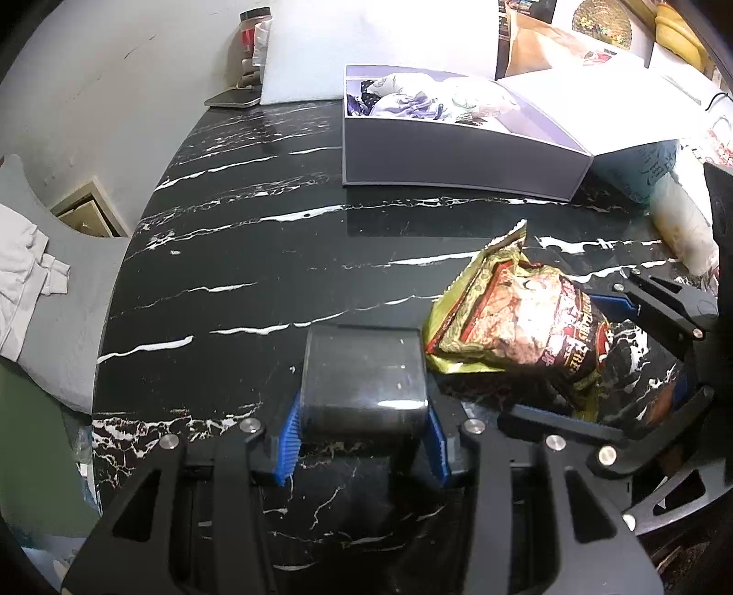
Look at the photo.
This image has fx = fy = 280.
Need depth of the smooth dark box located at (365, 375) from the camera.
A: 66 mm B: 95 mm
B

depth from camera for pixel (471, 142)
A: 341 mm B: 174 mm
B

Is it the case that pixel (302, 532) is closer to the camera than pixel (318, 255)?
A: No B: Yes
B

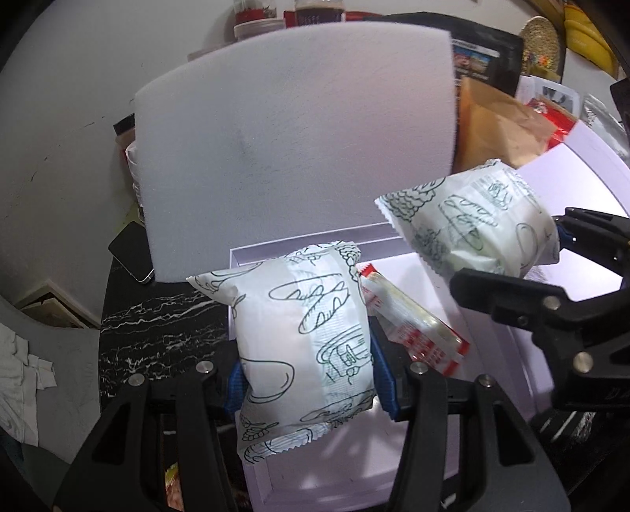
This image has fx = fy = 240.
Need depth of the white foam sheet located at (299, 145) from the camera.
A: 394 mm B: 192 mm
B

depth from camera for the red-and-white sachet located at (413, 331)
A: 409 mm B: 100 mm C: 202 mm
C

